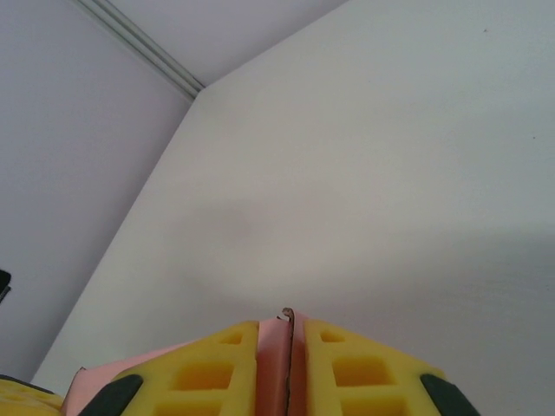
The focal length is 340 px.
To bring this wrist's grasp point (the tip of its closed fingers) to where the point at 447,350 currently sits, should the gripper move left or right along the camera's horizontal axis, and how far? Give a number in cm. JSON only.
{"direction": "right", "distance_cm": 7.5}

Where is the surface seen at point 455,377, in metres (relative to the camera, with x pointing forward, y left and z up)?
(0.144, -0.076, -0.073)

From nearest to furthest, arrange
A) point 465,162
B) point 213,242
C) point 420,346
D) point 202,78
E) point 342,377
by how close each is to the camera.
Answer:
point 342,377 < point 420,346 < point 465,162 < point 213,242 < point 202,78

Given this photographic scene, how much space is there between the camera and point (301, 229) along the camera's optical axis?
10.44 inches

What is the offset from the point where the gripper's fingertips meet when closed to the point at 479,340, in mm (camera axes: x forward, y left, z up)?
(52, -86, -22)

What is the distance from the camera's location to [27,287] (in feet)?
1.880

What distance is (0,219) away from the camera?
1.807ft

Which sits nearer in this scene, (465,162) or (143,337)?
(465,162)

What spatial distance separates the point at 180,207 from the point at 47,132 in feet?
1.087

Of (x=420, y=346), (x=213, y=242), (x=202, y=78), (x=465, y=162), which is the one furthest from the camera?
(x=202, y=78)

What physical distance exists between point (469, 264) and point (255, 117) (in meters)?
0.336

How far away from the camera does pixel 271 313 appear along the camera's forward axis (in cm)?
24.0

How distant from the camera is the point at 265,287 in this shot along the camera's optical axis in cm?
25.9

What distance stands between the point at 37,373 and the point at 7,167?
34.0 cm

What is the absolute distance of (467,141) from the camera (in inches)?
7.88

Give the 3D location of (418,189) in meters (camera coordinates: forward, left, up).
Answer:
(0.208, -0.086, 0.011)

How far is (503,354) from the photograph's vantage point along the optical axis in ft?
0.449

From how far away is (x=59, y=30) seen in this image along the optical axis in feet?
1.967

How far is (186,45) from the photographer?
0.676 metres

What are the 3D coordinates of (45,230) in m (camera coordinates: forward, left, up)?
(0.589, 0.410, -0.041)

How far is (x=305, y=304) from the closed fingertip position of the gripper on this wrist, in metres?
0.134

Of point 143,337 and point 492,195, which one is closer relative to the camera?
point 492,195

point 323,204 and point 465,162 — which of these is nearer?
point 465,162

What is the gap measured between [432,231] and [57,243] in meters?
0.635

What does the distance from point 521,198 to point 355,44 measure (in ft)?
0.847

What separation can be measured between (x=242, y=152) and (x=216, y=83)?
1.059 feet

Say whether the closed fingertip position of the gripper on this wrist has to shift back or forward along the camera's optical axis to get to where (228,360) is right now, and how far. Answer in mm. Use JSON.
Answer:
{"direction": "back", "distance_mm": 24}
